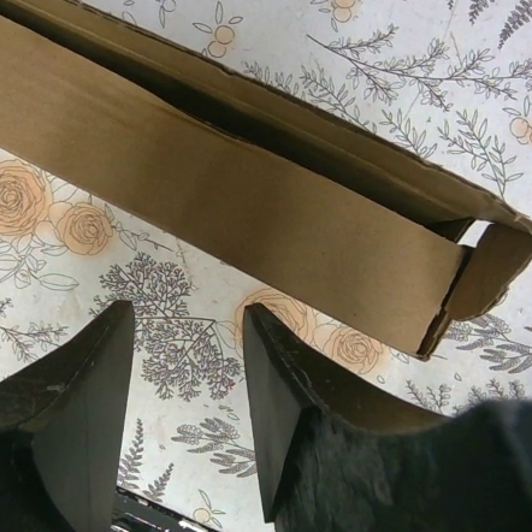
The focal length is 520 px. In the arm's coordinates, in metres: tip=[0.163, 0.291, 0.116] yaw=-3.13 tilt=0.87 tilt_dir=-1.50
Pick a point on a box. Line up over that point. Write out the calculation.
Box: pixel (307, 202)
Where the gripper would land: (207, 286)
Offset right in the image ≈ 0.031 m
Offset up in the image ≈ 0.030 m
Image right, in the arm's axes = (cos(yaw), sin(yaw)) = (cos(-3.13), sin(-3.13)) = (-1.000, -0.012)
Image up, in the arm's axes = (-sin(yaw), cos(yaw)) = (0.012, -1.000)
Move = offset right * image right + offset up * image up = 0.031 * (-1.000, -0.012) + 0.030 * (0.012, -1.000) = (-0.031, -0.030) m
Goal = tip + move = (0.163, 0.291) + (-0.031, -0.030) = (0.132, 0.261) m
Length of the move = sqrt((-0.031)^2 + (-0.030)^2) = 0.043 m
Lined up before the move (within 0.02 m)? 0.043 >= 0.02, so no
